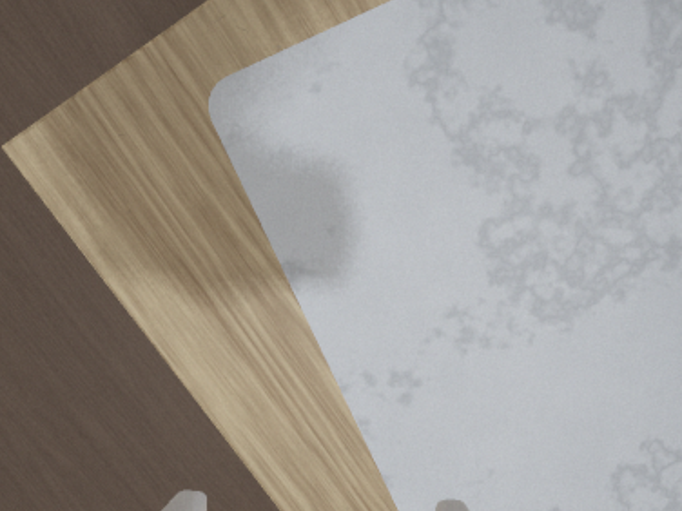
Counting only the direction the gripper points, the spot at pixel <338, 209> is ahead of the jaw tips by 17.8 centimetres.
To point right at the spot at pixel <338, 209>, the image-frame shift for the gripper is up.
